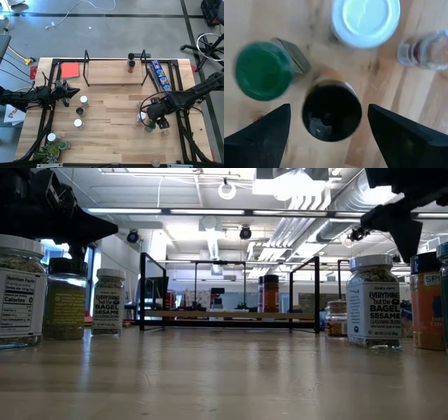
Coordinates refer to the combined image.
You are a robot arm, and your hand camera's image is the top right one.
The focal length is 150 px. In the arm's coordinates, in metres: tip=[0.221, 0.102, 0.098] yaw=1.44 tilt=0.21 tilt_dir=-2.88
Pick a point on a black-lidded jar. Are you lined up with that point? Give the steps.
Black-lidded jar: pixel (332, 114)
Spot straight below the gripper: (330, 109)
Offset right in the image ~ 0.001 m
Offset up in the image ~ -0.003 m
Image right, in the arm's axes = (cos(yaw), sin(yaw)) = (cos(1.44), sin(1.44)) = (0.130, 0.991)
Image up, in the arm's axes = (-sin(yaw), cos(yaw)) = (-0.991, 0.130)
Move = offset right * image right + offset up * image up = 0.001 * (0.130, 0.991) + (-0.003) * (-0.991, 0.130) = (0.003, 0.001) m
Target = tip + move = (0.221, 0.102) + (0.003, 0.001) = (0.224, 0.103) m
Length of the move = sqrt(0.003**2 + 0.001**2) = 0.003 m
Lined up (within 0.02 m)? 0.003 < 0.02, so yes
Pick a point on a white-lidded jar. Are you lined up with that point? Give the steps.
White-lidded jar: pixel (365, 19)
Spot straight below the gripper: (330, 109)
Offset right in the image ~ 0.023 m
Offset up in the image ~ 0.062 m
Image right, in the arm's axes = (cos(yaw), sin(yaw)) = (cos(1.44), sin(1.44)) = (0.130, 0.991)
Image up, in the arm's axes = (-sin(yaw), cos(yaw)) = (-0.991, 0.130)
Move = offset right * image right + offset up * image up = 0.023 * (0.130, 0.991) + 0.062 * (-0.991, 0.130) = (-0.058, 0.031) m
Target = tip + move = (0.221, 0.102) + (-0.058, 0.031) = (0.163, 0.133) m
Length of the move = sqrt((-0.058)**2 + 0.031**2) = 0.066 m
Lined up (within 0.02 m)? 0.066 >= 0.02, so no
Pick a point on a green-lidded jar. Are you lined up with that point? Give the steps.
Green-lidded jar: pixel (263, 69)
Spot straight below the gripper: (330, 109)
Offset right in the image ~ -0.048 m
Offset up in the image ~ 0.028 m
Image right, in the arm's axes = (cos(yaw), sin(yaw)) = (cos(1.44), sin(1.44)) = (0.130, 0.991)
Image up, in the arm's axes = (-sin(yaw), cos(yaw)) = (-0.991, 0.130)
Move = offset right * image right + offset up * image up = -0.048 * (0.130, 0.991) + 0.028 * (-0.991, 0.130) = (-0.034, -0.044) m
Target = tip + move = (0.221, 0.102) + (-0.034, -0.044) = (0.187, 0.058) m
Length of the move = sqrt((-0.034)**2 + (-0.044)**2) = 0.056 m
Lined up (within 0.02 m)? 0.056 >= 0.02, so no
